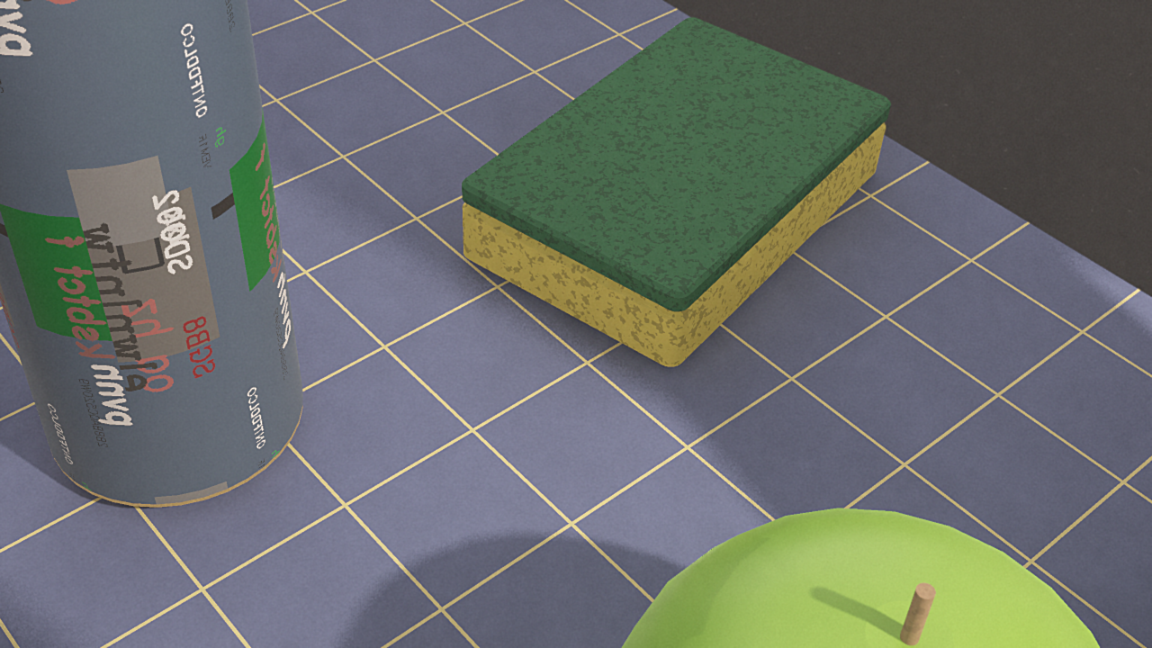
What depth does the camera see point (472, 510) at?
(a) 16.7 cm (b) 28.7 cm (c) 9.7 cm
(b)
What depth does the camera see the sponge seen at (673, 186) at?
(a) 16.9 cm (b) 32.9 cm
(b)
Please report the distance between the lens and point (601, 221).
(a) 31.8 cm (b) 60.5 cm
(a)
